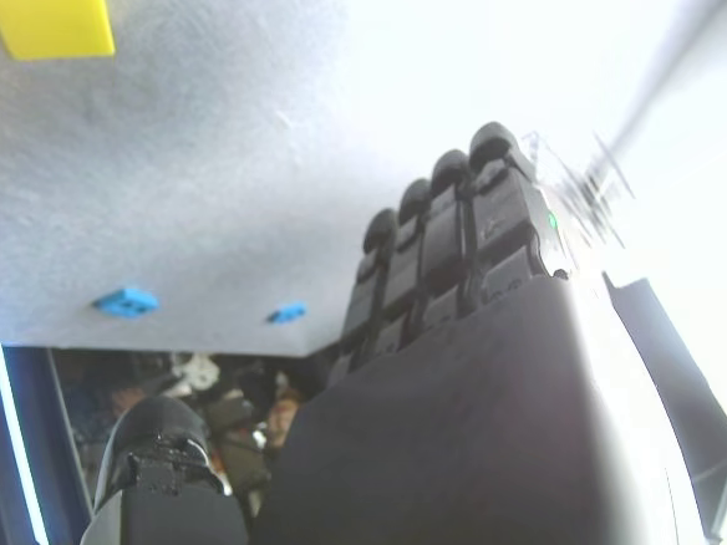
Operator: How far is the point at (692, 225) beyond the point at (375, 181) as seen from the camera? Use a full sentence.
Robot: The difference in camera distance, the point at (692, 225) minus the point at (375, 181), is 7 inches.
Operator: what depth is the point at (55, 26) at
Use a full sentence.
Robot: Along the camera's viewing axis, the point at (55, 26) is 5 inches out.
Operator: What's the distance from my viewpoint to the point at (171, 327)? Use a full sentence.
Robot: The point at (171, 327) has a depth from the camera of 17 inches.
Operator: Depth-wise, the point at (0, 480) or the point at (443, 80): which comes first? Use a full sentence.
Robot: Between the point at (0, 480) and the point at (443, 80), the one that comes first in depth is the point at (443, 80).
Operator: For this image, determine the depth of the point at (177, 212). Use a full sentence.
Robot: In camera coordinates, the point at (177, 212) has a depth of 10 inches.
